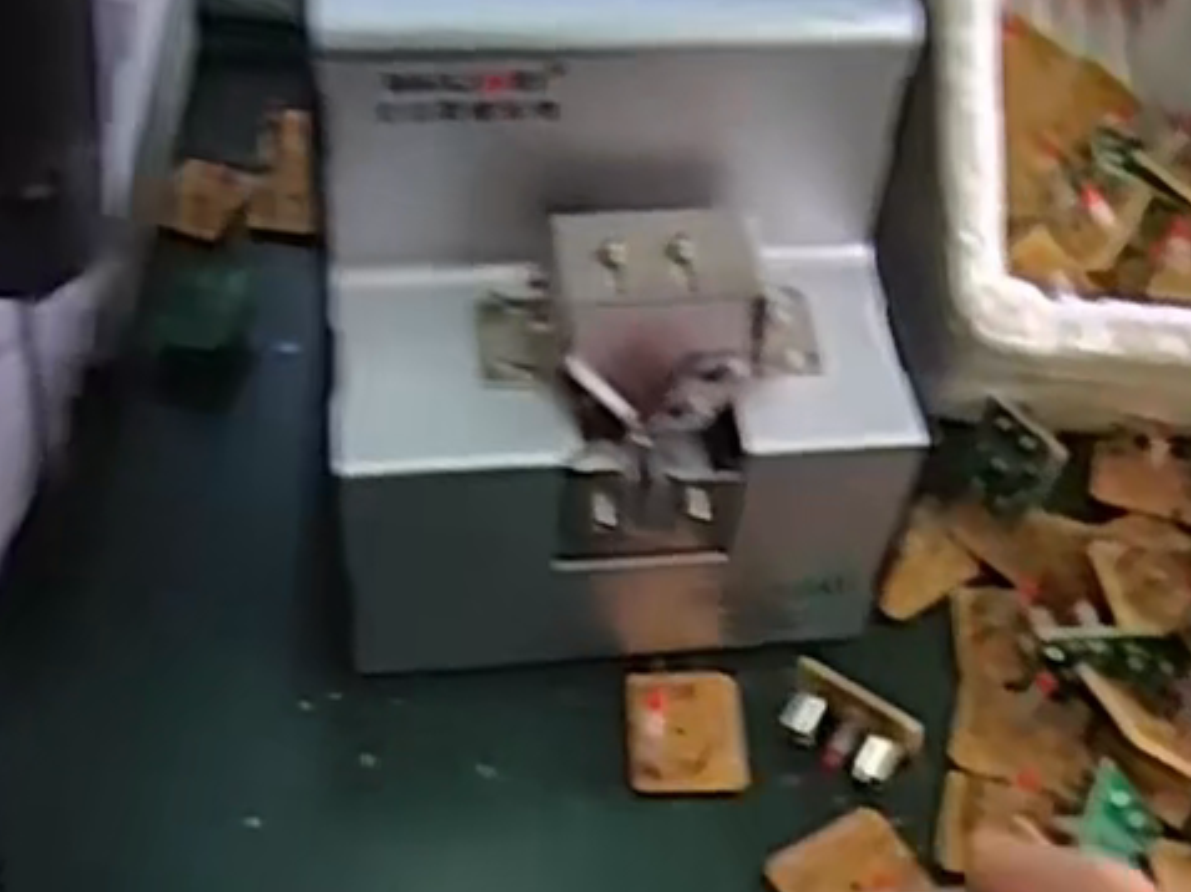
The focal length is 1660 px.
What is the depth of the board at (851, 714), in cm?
37.5
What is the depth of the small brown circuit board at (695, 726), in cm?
37.9
